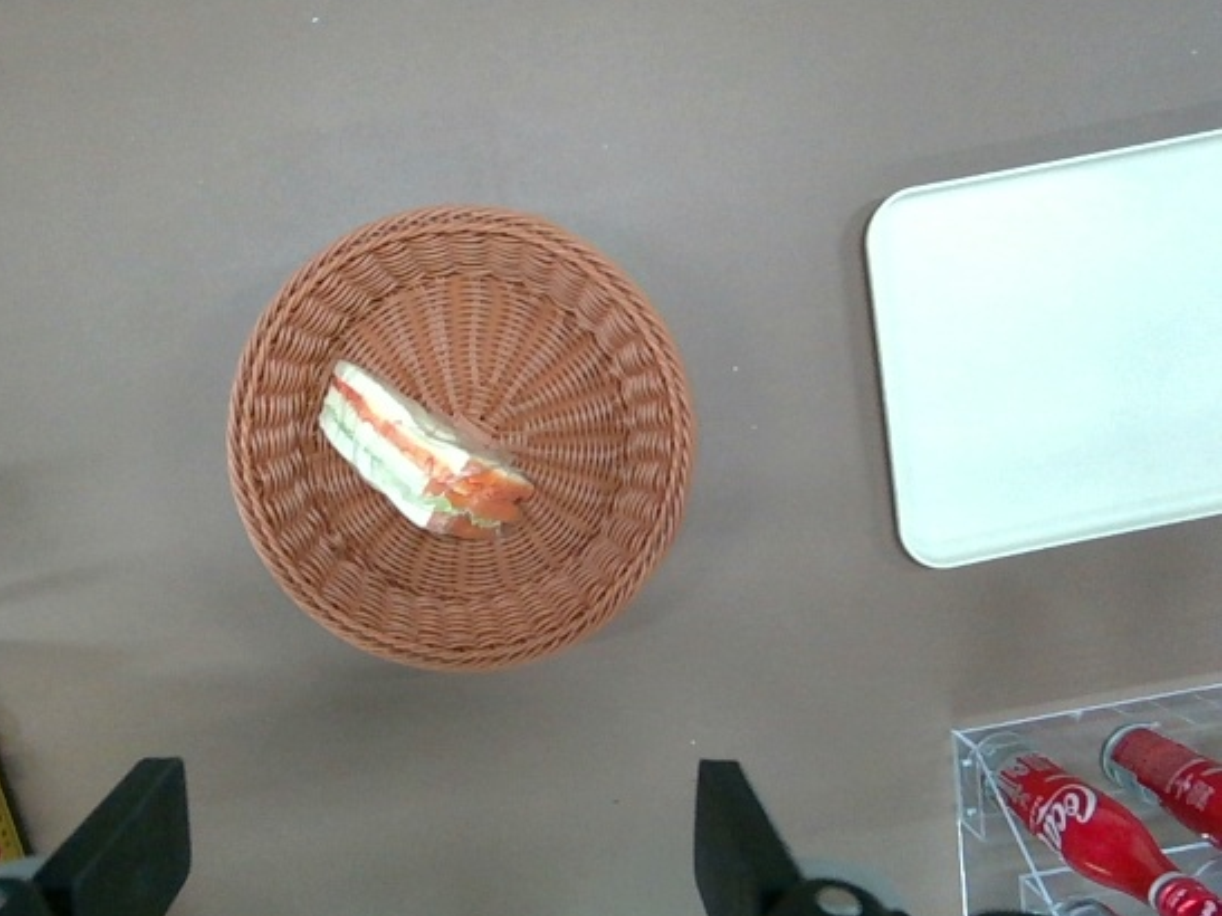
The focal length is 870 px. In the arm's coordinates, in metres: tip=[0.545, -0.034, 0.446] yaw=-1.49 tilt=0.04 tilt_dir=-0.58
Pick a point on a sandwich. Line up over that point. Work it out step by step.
Sandwich: pixel (421, 450)
Going straight down, the gripper lands at: (474, 508)
Gap right in the picture ~ -0.029 m
Gap up in the picture ~ 0.034 m
Picture right, in the arm's axes = (cos(yaw), sin(yaw)) = (cos(-1.49), sin(-1.49)) = (0.081, -0.997)
Picture up, in the arm's axes = (-sin(yaw), cos(yaw)) = (0.997, 0.081)
Move = gap right * picture right + gap up * picture up = -0.029 * (0.081, -0.997) + 0.034 * (0.997, 0.081) = (0.032, 0.032) m
Target = tip + move = (0.545, -0.034) + (0.032, 0.032) = (0.577, -0.002) m
Distance to move = sqrt(0.032**2 + 0.032**2) = 0.045 m
Already lined up (within 0.02 m)? 0.045 >= 0.02, so no
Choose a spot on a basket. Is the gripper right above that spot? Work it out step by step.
Basket: pixel (296, 537)
Going straight down, the gripper lands at: (474, 508)
Gap right in the picture ~ -0.119 m
Gap up in the picture ~ -0.029 m
Picture right, in the arm's axes = (cos(yaw), sin(yaw)) = (cos(-1.49), sin(-1.49)) = (0.081, -0.997)
Picture up, in the arm's axes = (-sin(yaw), cos(yaw)) = (0.997, 0.081)
Move = gap right * picture right + gap up * picture up = -0.119 * (0.081, -0.997) + (-0.029) * (0.997, 0.081) = (-0.039, 0.116) m
Target = tip + move = (0.545, -0.034) + (-0.039, 0.116) = (0.506, 0.082) m
Distance to move = sqrt((-0.039)**2 + 0.116**2) = 0.122 m
Lined up (within 0.02 m)? 0.122 >= 0.02, so no
